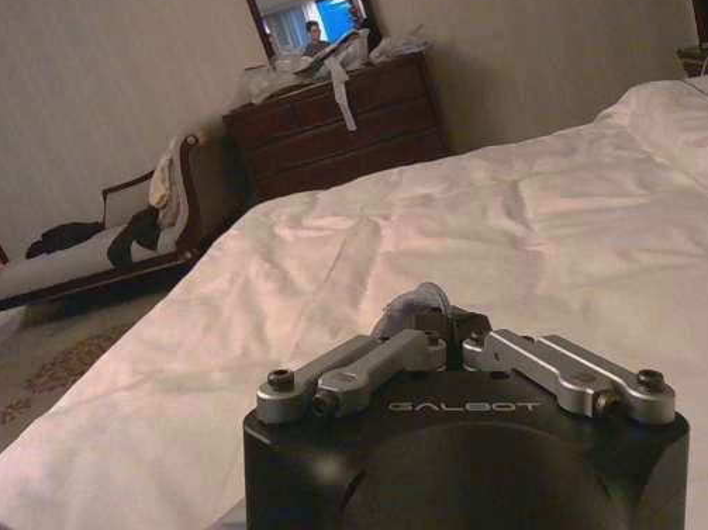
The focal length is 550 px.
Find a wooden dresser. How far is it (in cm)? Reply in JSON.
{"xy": [299, 146], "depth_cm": 311.2}
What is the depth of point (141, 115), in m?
3.639
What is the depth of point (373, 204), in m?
1.362
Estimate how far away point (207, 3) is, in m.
3.403
